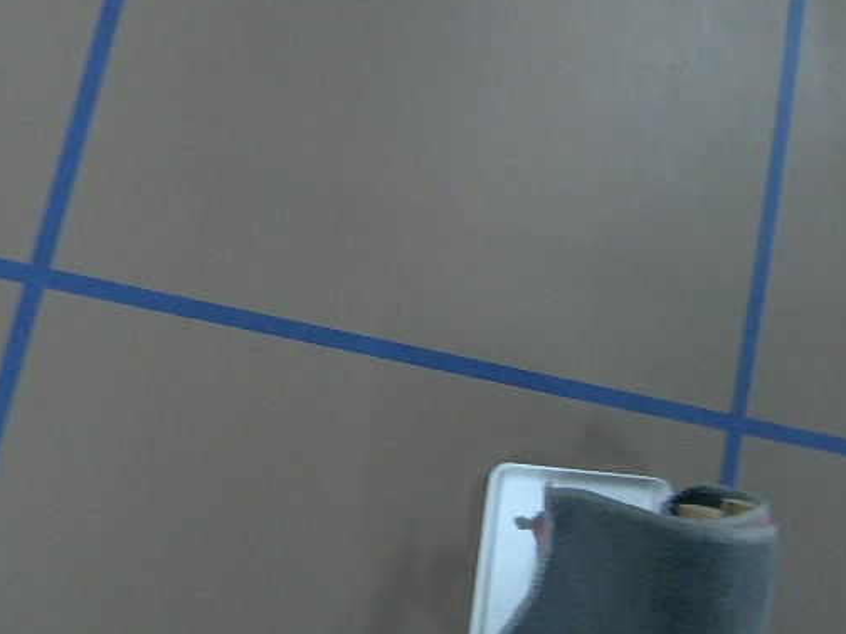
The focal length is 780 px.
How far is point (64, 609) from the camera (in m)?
0.371
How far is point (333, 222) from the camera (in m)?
0.415
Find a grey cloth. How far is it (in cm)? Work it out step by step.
Pixel: (648, 601)
Edges: (533, 590), (771, 607)
Span in the image = √((771 - 533)² + (607 - 590)²) = 239 px
Actual span ≈ 9.6 cm
Distance from the camera = focal length × actual span / span in the image = 780 × 9.6 / 239 = 31.3 cm
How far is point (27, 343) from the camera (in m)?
0.379
